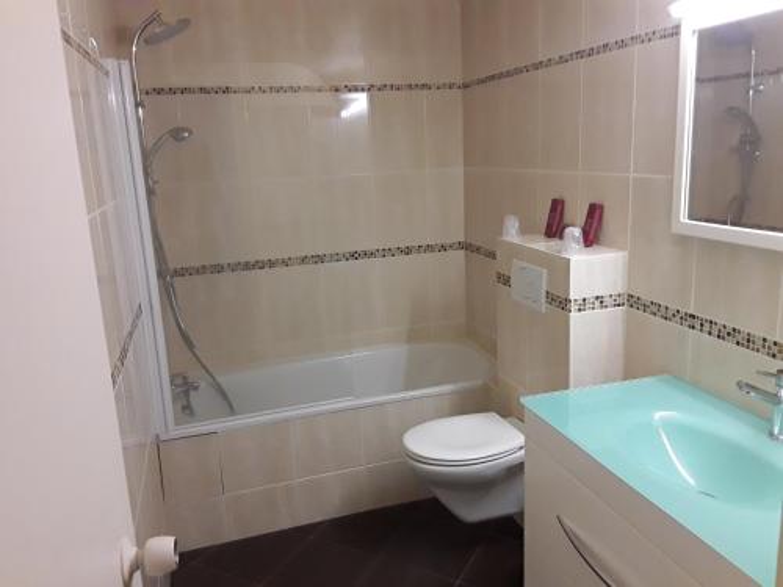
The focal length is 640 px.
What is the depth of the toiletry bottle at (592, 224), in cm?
215.6
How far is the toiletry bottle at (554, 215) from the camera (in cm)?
237.3
